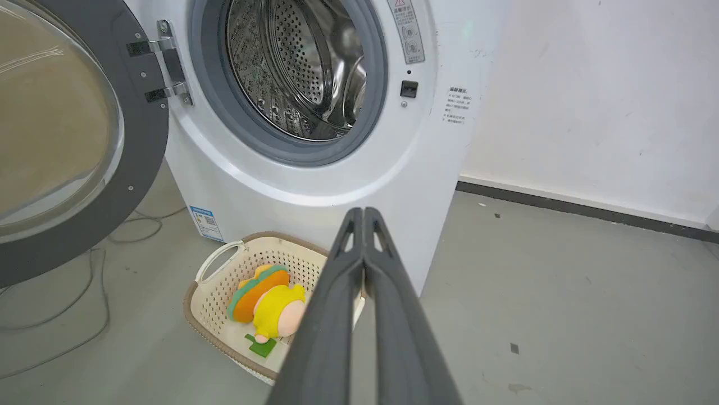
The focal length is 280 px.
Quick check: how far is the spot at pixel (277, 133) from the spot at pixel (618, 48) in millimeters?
859 millimetres

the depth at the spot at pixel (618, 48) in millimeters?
659 millimetres

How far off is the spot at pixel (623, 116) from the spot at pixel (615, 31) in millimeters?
231 millimetres

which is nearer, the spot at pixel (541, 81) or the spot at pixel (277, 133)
The spot at pixel (277, 133)

